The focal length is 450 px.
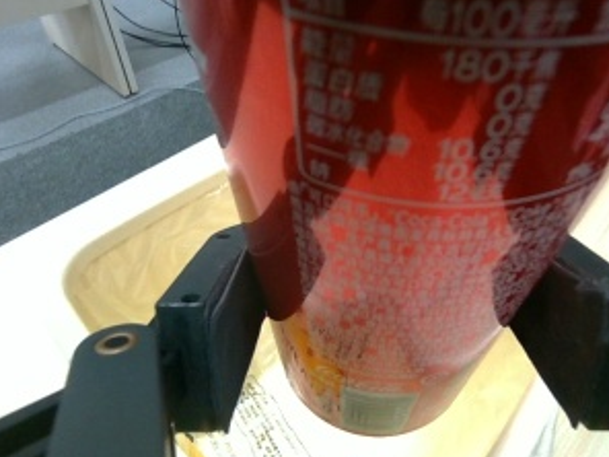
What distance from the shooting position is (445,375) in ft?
0.263

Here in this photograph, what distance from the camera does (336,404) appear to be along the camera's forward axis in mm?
92

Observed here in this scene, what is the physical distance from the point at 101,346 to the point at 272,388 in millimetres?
222

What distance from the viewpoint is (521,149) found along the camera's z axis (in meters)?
0.044

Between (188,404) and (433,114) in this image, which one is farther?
(188,404)

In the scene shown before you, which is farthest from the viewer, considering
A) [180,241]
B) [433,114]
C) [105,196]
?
[105,196]

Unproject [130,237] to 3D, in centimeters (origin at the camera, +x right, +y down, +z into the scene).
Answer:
(-6.7, 0.4, 18.3)

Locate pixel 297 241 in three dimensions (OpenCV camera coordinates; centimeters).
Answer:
(-0.1, 0.2, 6.2)

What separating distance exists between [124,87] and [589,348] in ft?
5.763

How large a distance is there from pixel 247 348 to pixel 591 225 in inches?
15.24

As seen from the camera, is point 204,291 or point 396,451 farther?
point 396,451

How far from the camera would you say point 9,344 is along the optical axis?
30.8 cm

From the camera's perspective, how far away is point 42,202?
129.3 cm

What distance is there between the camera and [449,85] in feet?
0.129

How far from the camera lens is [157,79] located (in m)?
1.707

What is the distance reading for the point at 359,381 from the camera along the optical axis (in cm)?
8.2

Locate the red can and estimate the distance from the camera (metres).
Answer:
(410, 184), 0.048 metres

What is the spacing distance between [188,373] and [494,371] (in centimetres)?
26.2
